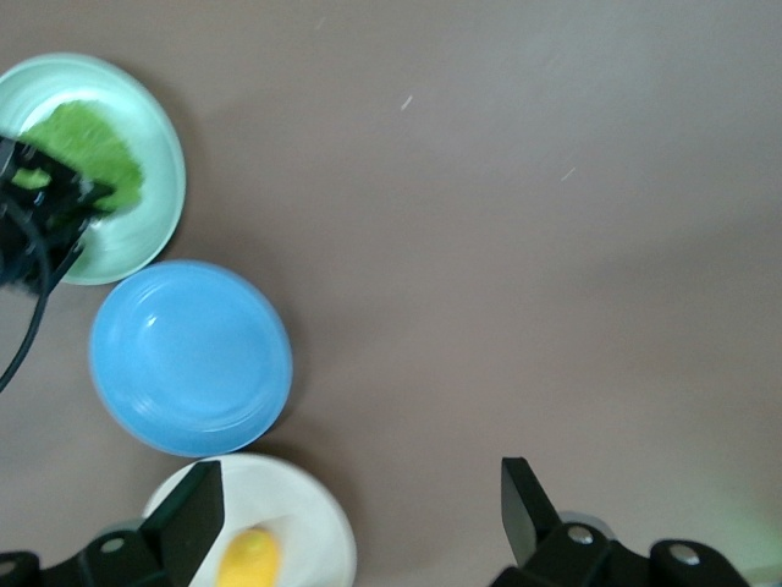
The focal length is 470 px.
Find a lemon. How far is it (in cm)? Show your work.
Pixel: (248, 558)
Edge pixels: (222, 557), (280, 557)
Apparent size = 280 - 222 = 58 px
True size ≈ 5.7 cm
Distance from the camera = focal length × true size / apparent size = 470 × 5.7 / 58 = 46.2 cm
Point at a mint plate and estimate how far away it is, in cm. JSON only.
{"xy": [147, 232], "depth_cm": 43.9}
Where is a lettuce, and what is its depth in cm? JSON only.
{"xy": [86, 141], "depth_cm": 42.1}
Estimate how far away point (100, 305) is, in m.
0.47
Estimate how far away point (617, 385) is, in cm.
46.5
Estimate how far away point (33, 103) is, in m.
0.42
